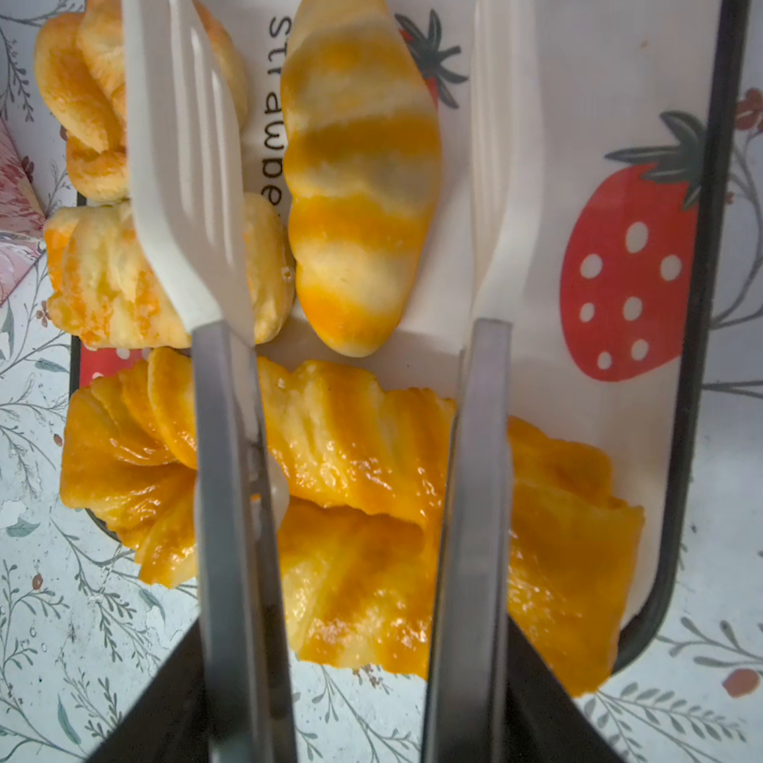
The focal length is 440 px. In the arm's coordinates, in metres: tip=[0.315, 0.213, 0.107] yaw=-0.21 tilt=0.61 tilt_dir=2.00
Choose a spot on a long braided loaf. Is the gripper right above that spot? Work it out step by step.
Long braided loaf: at (343, 493)
Spot straight below the gripper: (417, 521)
Offset right in the picture ≈ -0.026 m
Offset up in the picture ≈ 0.007 m
Picture right, in the arm's axes = (cos(yaw), sin(yaw)) = (cos(-0.21), sin(-0.21)) = (0.978, -0.208)
Picture up, in the arm's axes = (-sin(yaw), cos(yaw)) = (0.208, 0.978)
Move = offset right × picture right + offset up × picture up = -0.026 × (0.978, -0.208) + 0.007 × (0.208, 0.978) = (-0.024, 0.012) m
New position = tip + move = (0.315, 0.213) + (-0.024, 0.012) = (0.291, 0.225) m
Length of the move = √((-0.024)² + 0.012²) = 0.027 m
Lined up (within 0.02 m)? 0.027 ≥ 0.02, so no
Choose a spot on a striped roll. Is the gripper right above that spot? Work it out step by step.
Striped roll: at (361, 176)
Spot straight below the gripper: (417, 521)
Offset right in the picture ≈ -0.017 m
Offset up in the picture ≈ 0.107 m
Picture right, in the arm's axes = (cos(yaw), sin(yaw)) = (cos(-0.21), sin(-0.21)) = (0.978, -0.208)
Picture up, in the arm's axes = (-sin(yaw), cos(yaw)) = (0.208, 0.978)
Move = offset right × picture right + offset up × picture up = -0.017 × (0.978, -0.208) + 0.107 × (0.208, 0.978) = (0.006, 0.108) m
New position = tip + move = (0.315, 0.213) + (0.006, 0.108) = (0.321, 0.321) m
Length of the move = √(0.006² + 0.108²) = 0.108 m
Lined up (within 0.02 m)? 0.108 ≥ 0.02, so no
